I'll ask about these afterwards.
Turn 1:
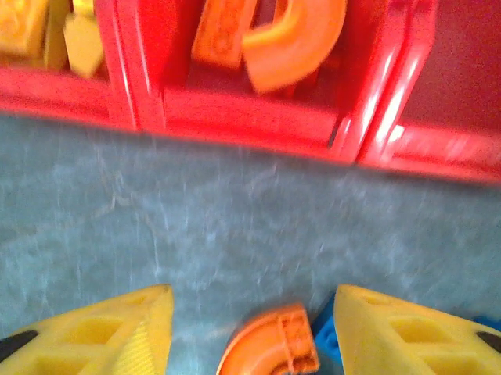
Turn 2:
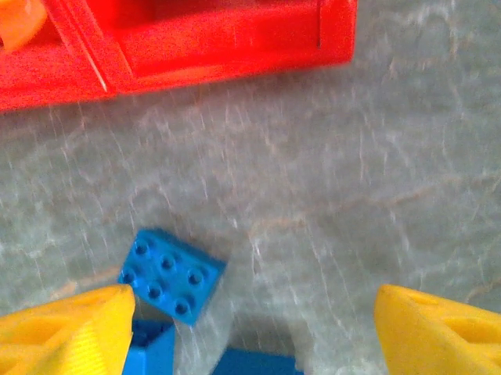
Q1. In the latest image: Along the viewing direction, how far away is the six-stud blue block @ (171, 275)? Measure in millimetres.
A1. From the look of it, the six-stud blue block @ (171, 275) is 154 mm from the camera.

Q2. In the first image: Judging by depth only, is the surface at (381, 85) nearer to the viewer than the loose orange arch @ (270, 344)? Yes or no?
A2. yes

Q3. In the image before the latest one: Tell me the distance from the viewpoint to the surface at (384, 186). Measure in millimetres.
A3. The surface at (384, 186) sits 193 mm from the camera.

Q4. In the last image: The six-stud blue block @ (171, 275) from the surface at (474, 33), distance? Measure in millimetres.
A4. The Euclidean distance from the six-stud blue block @ (171, 275) to the surface at (474, 33) measures 197 mm.

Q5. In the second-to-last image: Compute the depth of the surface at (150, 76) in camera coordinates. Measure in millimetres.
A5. Looking through the camera, the surface at (150, 76) is about 148 mm away.

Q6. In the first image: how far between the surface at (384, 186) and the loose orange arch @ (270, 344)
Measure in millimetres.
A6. Straight-line distance, the surface at (384, 186) to the loose orange arch @ (270, 344): 117 mm.

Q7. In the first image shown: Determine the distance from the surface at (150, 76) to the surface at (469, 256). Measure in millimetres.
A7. Taking depth into account, the surface at (150, 76) and the surface at (469, 256) are 211 mm apart.

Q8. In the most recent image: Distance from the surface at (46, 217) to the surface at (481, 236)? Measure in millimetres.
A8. Straight-line distance, the surface at (481, 236) to the surface at (46, 217): 248 mm.

